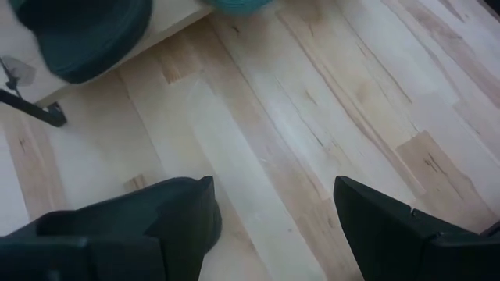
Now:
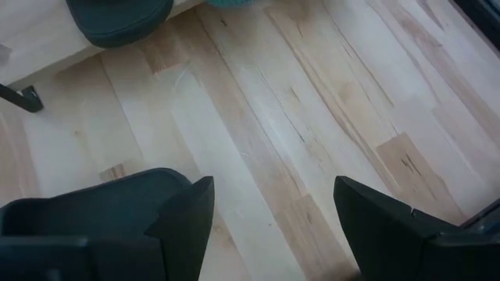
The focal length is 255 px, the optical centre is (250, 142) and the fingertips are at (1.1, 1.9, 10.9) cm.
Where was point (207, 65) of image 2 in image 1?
[221, 73]
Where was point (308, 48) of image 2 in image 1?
[321, 50]
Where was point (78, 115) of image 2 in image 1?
[100, 128]
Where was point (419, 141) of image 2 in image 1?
[441, 139]
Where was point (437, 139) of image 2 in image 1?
[460, 135]
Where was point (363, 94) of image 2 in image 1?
[381, 93]
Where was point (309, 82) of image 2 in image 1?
[325, 84]
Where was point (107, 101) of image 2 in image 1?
[126, 112]
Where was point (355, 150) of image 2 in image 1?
[374, 151]
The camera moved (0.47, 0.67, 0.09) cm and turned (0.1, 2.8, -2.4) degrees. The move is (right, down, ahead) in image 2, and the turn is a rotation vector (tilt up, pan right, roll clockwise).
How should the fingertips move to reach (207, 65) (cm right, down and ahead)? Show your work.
In image 1: (221, 73)
Lens distortion: small
With the camera's turn undone = (221, 73) rotated by (-0.1, -2.8, 2.4) degrees = (211, 72)
Parallax in y = 72 - 65 = 7 px, too small to triangulate
Estimated depth: about 28.9 cm
Right of the camera = (x - centre x) * depth / focal length = (207 - 250) * 28.9 / 255 = -4.9 cm
Down from the camera = (y - centre y) * depth / focal length = (65 - 142) * 28.9 / 255 = -8.7 cm
Offset = (right, down, depth) - fingertips = (-4.9, -8.7, 28.9) - (1.1, 1.9, 10.9) = (-6.0, -10.6, 18.0) cm
If I closed now, would that point be between the fingertips? no
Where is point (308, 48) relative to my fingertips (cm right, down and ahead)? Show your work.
In image 1: (321, 50)
Lens distortion: small
With the camera's turn undone = (321, 50) rotated by (-0.1, -2.8, 2.4) degrees = (311, 54)
Parallax in y = 54 - 48 = 6 px, too small to triangulate
Estimated depth: about 30.6 cm
Right of the camera = (x - centre x) * depth / focal length = (308 - 250) * 30.6 / 255 = 7.0 cm
Down from the camera = (y - centre y) * depth / focal length = (48 - 142) * 30.6 / 255 = -11.3 cm
Offset = (right, down, depth) - fingertips = (7.0, -11.3, 30.6) - (1.1, 1.9, 10.9) = (5.9, -13.2, 19.7) cm
If I closed now, would that point be between the fingertips? no
